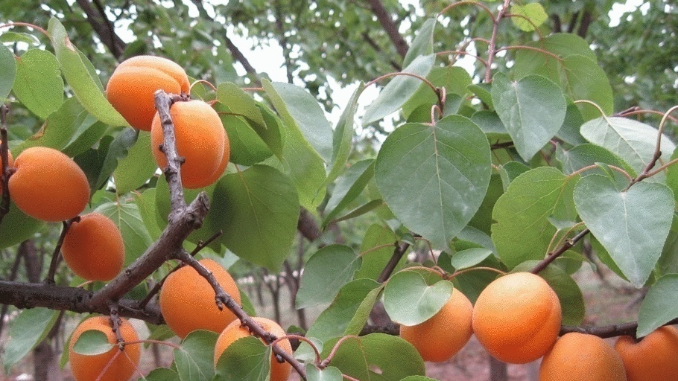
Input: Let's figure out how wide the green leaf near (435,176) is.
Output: The width of the green leaf near (435,176) is 0.066 m.
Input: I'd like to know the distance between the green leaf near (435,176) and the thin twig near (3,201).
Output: distance from the green leaf near (435,176) to the thin twig near (3,201) is roughly 0.230 m
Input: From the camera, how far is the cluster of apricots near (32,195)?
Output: In camera coordinates, the cluster of apricots near (32,195) has a depth of 0.382 m.
